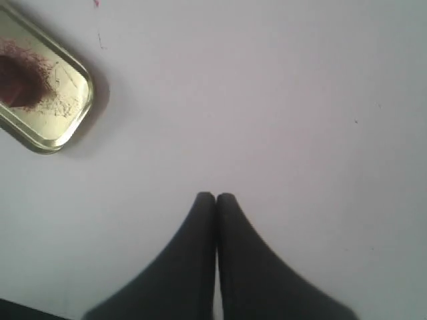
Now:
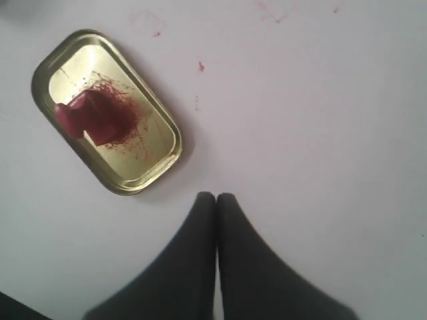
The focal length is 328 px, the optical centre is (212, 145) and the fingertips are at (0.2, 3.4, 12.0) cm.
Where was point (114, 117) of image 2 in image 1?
[23, 76]
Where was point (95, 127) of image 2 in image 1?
[6, 90]
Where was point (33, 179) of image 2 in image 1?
out of view
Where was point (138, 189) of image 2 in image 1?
[60, 144]
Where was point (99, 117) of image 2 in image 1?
[7, 80]
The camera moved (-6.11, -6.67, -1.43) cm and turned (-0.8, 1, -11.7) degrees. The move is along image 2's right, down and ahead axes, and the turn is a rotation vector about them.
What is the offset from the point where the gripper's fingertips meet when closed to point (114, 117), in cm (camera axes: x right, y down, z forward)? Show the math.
Same point in image 1: (23, 76)
Lens distortion: small
Without the rotation = (23, 76) rotated by (0.8, -1, 11.7) degrees = (33, 32)
Shift in y = 32 - 117 = -85 px
Pixels from centre = 32 - 145 = -113 px
Depth = (focal length × move down - pixels from centre × move ahead) / shift = (328 × (-6.67) - (-113) × (-1.43)) / (-85) = (-2187.76 - 161.59) / (-85) = -2349.35 / (-85) = 27.6 cm
Right of the camera = (x - centre x) × depth / focal length = (114 - 212) × 27.6 / 328 = -8.2 cm
Down from the camera = (y - centre y) × depth / focal length = (117 - 145) × 27.6 / 328 = -2.4 cm
From the fingertips = (right, down, depth) - fingertips = (-8.2, -2.4, 27.6) - (0.2, 3.4, 12.0) = (-8.4, -5.8, 15.6) cm
Between the fingers? no
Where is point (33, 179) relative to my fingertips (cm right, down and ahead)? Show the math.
Same point in image 1: out of view, so can't triangulate
Estimated depth ≈ 30.0 cm
Right of the camera ≈ -16.1 cm
Down from the camera ≈ 3.1 cm
From the fingertips = (right, down, depth) - fingertips = (-16.1, 3.1, 30.0) - (0.2, 3.4, 12.0) = (-16.3, -0.3, 18.0) cm
Between the fingers? no
